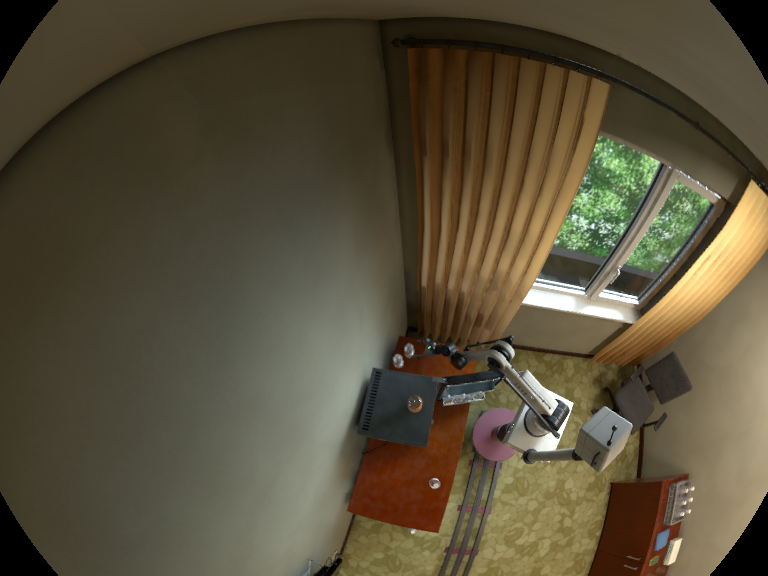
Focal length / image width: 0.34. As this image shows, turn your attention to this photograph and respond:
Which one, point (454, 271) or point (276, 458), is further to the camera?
point (454, 271)

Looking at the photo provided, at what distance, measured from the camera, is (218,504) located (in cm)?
33.6

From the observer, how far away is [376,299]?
132.4cm

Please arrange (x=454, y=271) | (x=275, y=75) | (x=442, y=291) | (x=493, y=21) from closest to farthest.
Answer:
(x=275, y=75)
(x=493, y=21)
(x=454, y=271)
(x=442, y=291)

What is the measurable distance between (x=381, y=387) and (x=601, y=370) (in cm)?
265.2

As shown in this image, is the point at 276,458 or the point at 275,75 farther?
the point at 276,458

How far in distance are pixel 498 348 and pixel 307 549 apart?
1371mm

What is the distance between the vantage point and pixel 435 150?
102.0 centimetres

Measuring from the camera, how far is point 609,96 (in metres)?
0.573

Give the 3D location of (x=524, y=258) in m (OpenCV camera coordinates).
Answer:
(0.815, -0.171, 1.364)

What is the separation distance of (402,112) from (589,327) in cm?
227.2

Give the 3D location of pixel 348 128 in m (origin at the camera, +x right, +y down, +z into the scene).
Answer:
(-0.107, -0.480, 0.683)

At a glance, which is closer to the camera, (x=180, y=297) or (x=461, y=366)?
(x=180, y=297)

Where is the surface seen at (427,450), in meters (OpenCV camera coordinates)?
(0.273, 1.018, 1.409)

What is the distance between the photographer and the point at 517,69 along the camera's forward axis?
62.5cm

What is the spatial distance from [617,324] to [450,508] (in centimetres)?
220.1

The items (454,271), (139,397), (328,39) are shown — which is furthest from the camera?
(454,271)

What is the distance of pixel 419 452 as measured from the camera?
1407 millimetres

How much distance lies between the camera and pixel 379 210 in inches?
44.38

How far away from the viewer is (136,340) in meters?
0.220

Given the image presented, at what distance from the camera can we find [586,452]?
0.522m

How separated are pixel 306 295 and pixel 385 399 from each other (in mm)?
776

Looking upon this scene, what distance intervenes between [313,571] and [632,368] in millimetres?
3680
